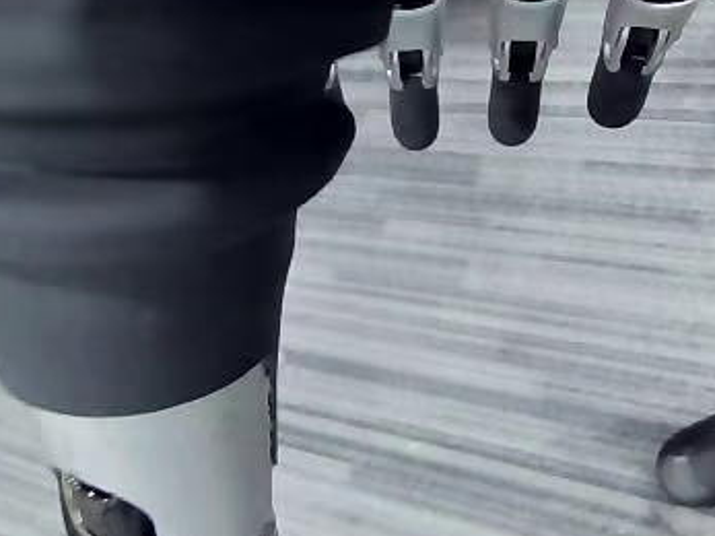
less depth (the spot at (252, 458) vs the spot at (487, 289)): The spot at (252, 458).
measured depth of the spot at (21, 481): 32 inches.
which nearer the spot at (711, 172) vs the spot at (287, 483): The spot at (711, 172).
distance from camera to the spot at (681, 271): 21 inches.
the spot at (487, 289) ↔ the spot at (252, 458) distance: 21 inches.
